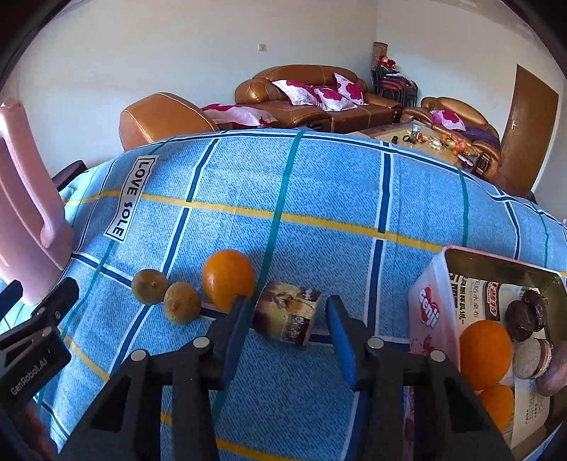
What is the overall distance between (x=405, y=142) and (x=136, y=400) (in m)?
1.599

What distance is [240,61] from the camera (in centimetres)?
163.5

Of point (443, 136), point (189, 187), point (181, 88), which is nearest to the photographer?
point (189, 187)

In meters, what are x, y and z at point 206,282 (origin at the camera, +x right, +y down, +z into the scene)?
(-0.048, 0.024, 0.126)

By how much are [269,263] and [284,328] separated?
0.058 metres

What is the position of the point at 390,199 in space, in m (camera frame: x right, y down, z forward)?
(0.081, -0.034, 0.151)

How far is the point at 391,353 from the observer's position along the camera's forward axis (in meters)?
0.064

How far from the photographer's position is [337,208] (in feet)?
0.517

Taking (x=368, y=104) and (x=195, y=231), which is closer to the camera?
(x=195, y=231)

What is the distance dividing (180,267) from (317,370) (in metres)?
0.123

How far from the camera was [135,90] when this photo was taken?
1.186 m

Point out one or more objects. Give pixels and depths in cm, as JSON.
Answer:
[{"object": "small wrapped cylinder", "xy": [288, 317], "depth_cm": 10.4}, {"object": "pink tin box", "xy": [430, 309], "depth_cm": 10.0}, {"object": "loose orange", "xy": [228, 280], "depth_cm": 12.3}, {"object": "blue plaid tablecloth", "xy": [319, 199], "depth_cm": 15.9}]

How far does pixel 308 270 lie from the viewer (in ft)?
0.492

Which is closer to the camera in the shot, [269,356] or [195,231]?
[269,356]

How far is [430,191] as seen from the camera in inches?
5.78

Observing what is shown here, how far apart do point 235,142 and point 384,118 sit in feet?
9.269

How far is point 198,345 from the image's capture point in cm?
7.2

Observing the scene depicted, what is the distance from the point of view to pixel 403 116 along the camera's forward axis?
2.330m
